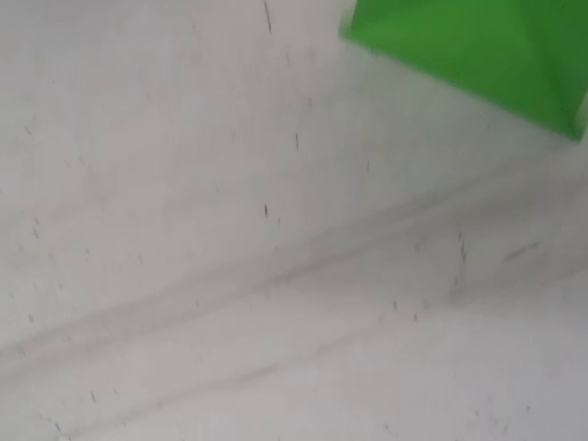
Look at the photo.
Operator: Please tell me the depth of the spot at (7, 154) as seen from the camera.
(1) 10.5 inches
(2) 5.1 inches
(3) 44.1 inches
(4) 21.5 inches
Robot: 1
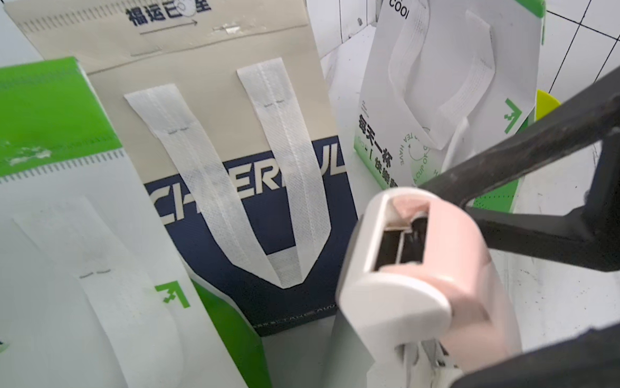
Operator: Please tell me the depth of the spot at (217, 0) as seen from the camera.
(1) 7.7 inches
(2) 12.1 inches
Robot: 1
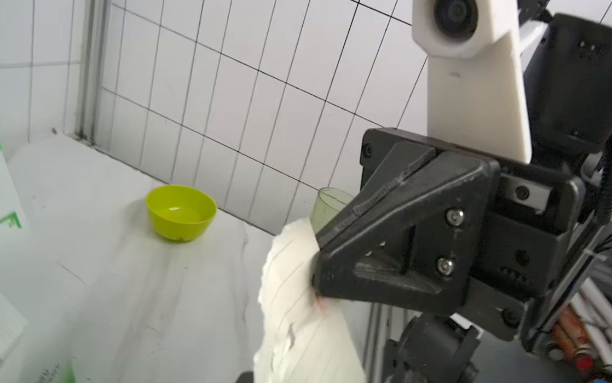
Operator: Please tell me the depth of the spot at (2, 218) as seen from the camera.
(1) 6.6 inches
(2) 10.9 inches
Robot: 2
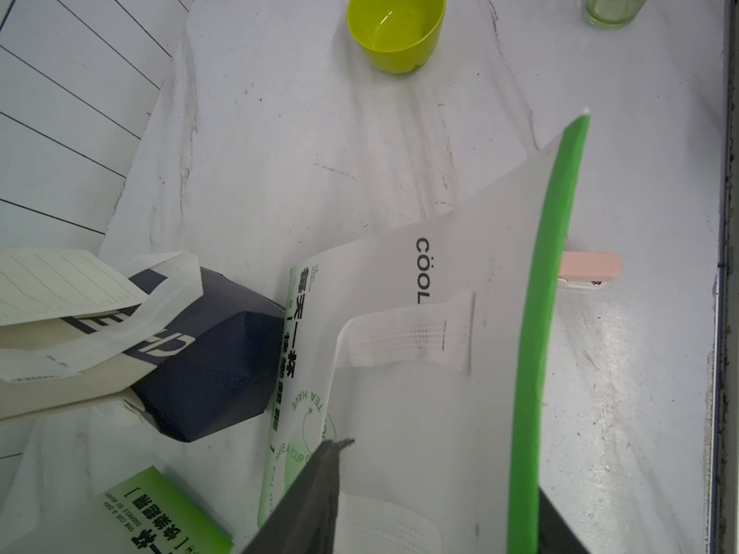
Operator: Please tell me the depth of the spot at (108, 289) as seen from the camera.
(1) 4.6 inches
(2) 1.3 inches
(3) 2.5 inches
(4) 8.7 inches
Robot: 4
